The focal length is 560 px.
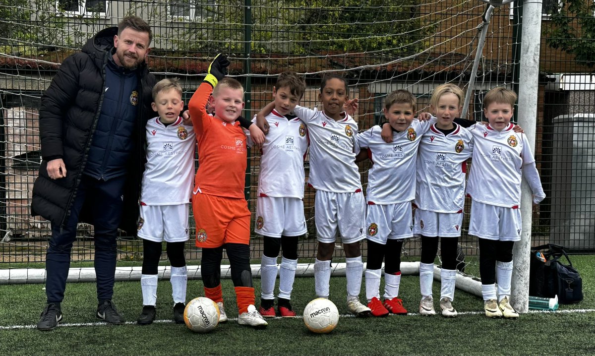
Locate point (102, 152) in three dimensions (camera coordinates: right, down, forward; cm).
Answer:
(-143, -18, 409)

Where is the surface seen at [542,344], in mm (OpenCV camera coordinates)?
(1624, 1105, 3680)

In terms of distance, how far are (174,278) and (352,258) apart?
4.66 feet

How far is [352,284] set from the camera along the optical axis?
4.55m

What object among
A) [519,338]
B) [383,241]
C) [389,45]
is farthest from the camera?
[389,45]

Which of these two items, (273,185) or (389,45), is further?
(389,45)

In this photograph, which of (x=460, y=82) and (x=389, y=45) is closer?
(x=460, y=82)

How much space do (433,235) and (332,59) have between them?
10.4 ft

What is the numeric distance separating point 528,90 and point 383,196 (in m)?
1.49

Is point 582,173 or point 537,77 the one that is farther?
point 582,173

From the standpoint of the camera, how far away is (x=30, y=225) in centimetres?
674

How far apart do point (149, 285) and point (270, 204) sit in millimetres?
1096

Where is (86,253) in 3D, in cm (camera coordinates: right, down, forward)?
(-253, 91, 666)

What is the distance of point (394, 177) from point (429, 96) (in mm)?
2978

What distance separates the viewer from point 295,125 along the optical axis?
444 centimetres

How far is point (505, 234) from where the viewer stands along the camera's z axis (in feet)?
14.7

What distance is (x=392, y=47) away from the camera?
671 centimetres

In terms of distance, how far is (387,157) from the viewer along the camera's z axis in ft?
14.9

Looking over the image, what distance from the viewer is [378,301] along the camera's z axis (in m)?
4.49

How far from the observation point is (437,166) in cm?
455

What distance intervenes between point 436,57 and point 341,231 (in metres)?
2.74

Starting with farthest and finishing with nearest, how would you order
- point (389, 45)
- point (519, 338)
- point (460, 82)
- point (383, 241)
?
point (389, 45), point (460, 82), point (383, 241), point (519, 338)

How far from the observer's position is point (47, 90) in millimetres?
3979
